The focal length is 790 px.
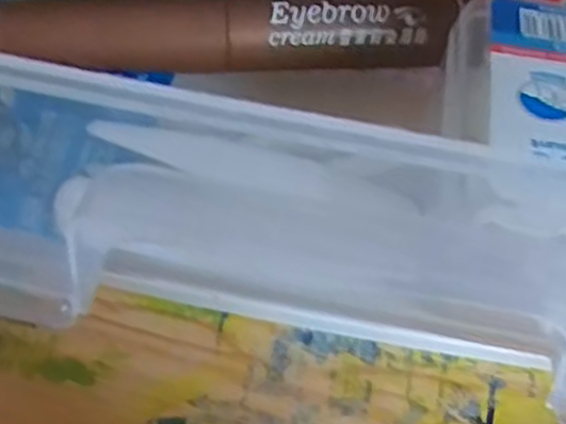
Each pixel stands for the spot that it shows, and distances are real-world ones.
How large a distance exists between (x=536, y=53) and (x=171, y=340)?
11.6 cm

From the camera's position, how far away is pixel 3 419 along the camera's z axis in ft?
0.59

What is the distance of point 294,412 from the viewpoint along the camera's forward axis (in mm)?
190

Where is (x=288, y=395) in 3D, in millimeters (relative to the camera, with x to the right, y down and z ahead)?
(1, 45, 193)

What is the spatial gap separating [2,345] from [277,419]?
7.0 cm

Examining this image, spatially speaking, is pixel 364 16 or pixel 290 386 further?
pixel 290 386

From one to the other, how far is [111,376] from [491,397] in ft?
0.31

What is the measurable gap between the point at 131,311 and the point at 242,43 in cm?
8.9

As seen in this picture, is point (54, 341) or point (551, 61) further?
point (54, 341)

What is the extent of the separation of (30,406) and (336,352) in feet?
0.25

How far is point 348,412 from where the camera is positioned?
19.2cm

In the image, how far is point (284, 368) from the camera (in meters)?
0.20

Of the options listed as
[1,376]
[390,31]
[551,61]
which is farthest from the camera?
[1,376]

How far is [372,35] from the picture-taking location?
144 millimetres

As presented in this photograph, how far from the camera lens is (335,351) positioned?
202mm

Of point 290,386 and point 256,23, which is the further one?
point 290,386

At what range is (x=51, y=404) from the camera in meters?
0.18

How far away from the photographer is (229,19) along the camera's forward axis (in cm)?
13.8

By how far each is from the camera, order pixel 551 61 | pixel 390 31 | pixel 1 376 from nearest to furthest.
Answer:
pixel 551 61 < pixel 390 31 < pixel 1 376

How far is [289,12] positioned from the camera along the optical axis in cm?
14.0

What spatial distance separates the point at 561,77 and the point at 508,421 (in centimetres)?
10.3

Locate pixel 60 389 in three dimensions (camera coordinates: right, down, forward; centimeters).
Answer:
(-5.4, 4.3, 18.7)

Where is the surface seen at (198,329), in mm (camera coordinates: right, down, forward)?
(-22, 30, 202)
